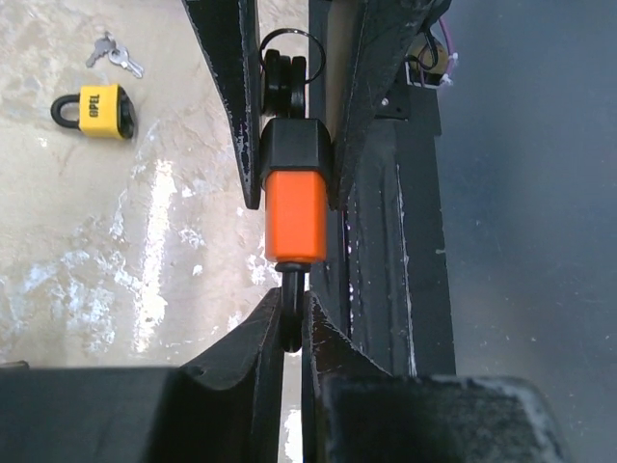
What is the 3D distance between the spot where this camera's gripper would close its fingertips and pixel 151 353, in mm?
232

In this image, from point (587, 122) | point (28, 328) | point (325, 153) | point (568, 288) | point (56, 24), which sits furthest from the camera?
point (587, 122)

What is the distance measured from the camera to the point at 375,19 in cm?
9.2

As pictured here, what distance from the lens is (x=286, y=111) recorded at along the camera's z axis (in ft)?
0.422

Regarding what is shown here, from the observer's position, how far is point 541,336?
1.360 ft

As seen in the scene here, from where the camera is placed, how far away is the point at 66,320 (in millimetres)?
312

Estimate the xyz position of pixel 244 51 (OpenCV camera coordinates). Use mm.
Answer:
(-18, -47, 97)

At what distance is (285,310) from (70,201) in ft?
1.024

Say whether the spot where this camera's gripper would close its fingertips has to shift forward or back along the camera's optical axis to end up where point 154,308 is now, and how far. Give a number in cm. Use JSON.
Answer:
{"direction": "forward", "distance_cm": 18.4}

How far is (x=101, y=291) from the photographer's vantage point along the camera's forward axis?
32.5 centimetres

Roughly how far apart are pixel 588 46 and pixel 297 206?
0.687 metres

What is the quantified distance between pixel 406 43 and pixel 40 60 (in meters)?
0.415

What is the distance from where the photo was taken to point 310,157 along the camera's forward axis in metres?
0.110

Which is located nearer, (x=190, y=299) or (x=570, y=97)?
(x=190, y=299)

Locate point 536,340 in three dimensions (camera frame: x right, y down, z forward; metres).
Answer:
(0.246, 0.117, 0.412)

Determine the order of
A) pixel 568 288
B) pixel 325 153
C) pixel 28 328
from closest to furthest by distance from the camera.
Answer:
pixel 325 153, pixel 28 328, pixel 568 288

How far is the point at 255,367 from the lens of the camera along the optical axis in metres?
0.075

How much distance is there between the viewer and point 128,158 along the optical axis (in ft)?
1.185

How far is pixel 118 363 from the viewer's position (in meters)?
0.314

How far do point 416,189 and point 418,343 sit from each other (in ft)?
0.551

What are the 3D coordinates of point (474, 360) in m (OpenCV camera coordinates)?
(0.166, 0.130, 0.387)

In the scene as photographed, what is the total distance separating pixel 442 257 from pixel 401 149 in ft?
0.429

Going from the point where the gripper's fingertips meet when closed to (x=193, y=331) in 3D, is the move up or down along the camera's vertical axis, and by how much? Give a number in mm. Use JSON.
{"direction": "down", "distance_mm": 62}

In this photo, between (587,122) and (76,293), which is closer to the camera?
(76,293)

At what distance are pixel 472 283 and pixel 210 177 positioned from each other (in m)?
0.301

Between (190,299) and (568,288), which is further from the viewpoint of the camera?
(568,288)

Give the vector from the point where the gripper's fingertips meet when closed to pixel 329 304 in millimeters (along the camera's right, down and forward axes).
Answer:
(23, 45, 225)
